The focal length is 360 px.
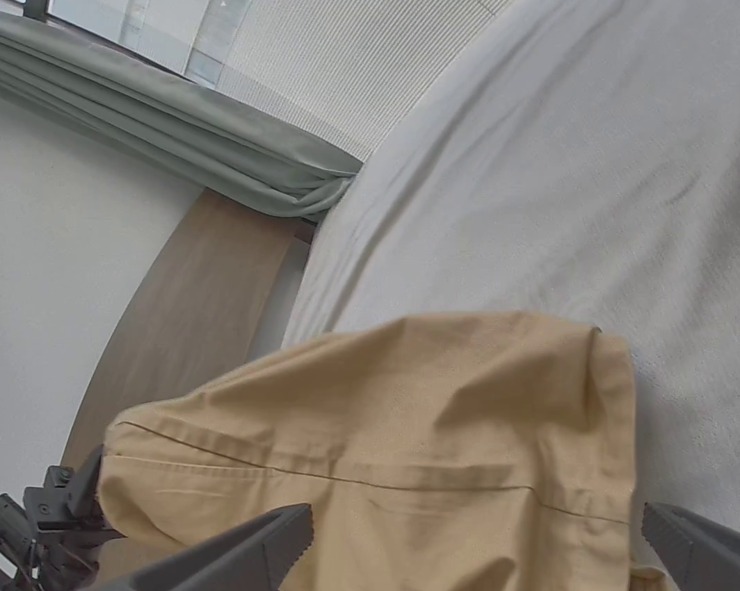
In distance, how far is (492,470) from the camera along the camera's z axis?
133 mm

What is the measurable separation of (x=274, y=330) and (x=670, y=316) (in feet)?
3.975

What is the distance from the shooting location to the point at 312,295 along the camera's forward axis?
994mm

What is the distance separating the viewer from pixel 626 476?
0.332ft

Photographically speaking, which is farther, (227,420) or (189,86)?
(189,86)

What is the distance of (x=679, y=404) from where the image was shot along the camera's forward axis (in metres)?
0.116

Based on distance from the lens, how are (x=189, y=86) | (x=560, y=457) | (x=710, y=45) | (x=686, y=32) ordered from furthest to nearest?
(x=189, y=86) → (x=686, y=32) → (x=710, y=45) → (x=560, y=457)

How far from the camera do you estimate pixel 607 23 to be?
299 millimetres

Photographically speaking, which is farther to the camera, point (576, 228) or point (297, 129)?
point (297, 129)

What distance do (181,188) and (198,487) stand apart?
4.610 ft

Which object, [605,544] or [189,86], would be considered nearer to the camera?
[605,544]

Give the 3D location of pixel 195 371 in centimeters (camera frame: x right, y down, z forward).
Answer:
(-51.0, 20.5, 102.3)

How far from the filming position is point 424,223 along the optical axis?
1.609 feet

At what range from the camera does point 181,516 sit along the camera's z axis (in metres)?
0.215

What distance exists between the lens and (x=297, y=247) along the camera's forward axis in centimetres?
150.5

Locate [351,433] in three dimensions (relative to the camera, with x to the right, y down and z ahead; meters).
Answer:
(-0.016, 0.095, 0.246)

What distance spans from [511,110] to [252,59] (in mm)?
1149

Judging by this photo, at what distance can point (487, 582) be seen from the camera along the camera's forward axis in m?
0.110

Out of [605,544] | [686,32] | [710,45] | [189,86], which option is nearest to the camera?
[605,544]

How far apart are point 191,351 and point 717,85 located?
3.967 ft

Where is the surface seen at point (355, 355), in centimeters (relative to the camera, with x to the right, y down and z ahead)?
(-1.1, 4.1, 25.3)

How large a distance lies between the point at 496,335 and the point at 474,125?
419 millimetres

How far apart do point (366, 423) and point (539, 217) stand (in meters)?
0.208
